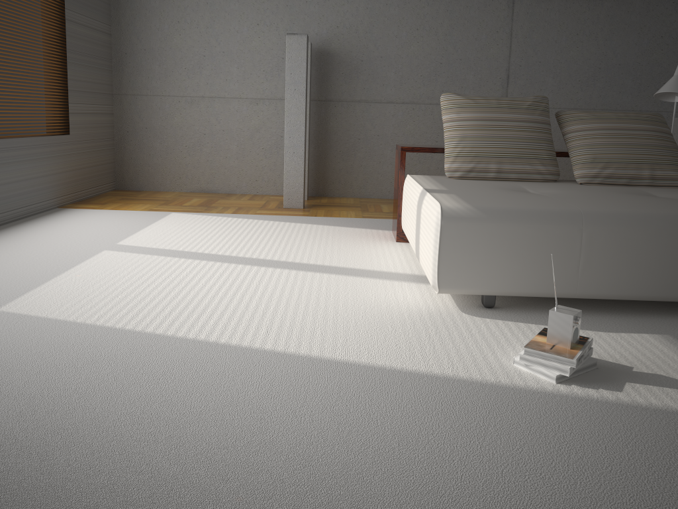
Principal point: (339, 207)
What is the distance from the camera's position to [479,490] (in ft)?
4.82

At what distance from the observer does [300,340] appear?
2.41 metres

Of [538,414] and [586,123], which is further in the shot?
[586,123]

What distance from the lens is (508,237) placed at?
276cm

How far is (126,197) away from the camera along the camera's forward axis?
20.3 ft

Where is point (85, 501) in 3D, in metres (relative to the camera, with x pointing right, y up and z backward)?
(-0.60, -0.69, -1.38)

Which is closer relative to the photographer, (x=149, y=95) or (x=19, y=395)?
(x=19, y=395)

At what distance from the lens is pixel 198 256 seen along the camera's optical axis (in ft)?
12.3

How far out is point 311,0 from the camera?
21.1 ft

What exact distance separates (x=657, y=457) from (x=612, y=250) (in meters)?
1.29

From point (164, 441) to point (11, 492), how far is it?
0.38m

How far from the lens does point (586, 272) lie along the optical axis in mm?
2782

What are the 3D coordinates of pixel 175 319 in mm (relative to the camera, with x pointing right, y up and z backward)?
(-733, -498, -2618)

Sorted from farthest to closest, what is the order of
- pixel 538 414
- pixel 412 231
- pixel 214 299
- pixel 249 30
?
pixel 249 30 > pixel 412 231 > pixel 214 299 > pixel 538 414

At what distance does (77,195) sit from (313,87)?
2.73 metres

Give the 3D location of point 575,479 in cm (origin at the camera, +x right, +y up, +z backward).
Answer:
(62, -71, -153)

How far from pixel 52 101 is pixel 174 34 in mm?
1534

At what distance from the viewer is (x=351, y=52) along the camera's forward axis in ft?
21.4

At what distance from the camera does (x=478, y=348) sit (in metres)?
2.39

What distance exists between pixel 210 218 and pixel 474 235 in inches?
117

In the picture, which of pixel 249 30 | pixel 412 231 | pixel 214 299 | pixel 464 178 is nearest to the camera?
pixel 214 299

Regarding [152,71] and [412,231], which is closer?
[412,231]

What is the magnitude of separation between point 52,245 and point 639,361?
3.53 m
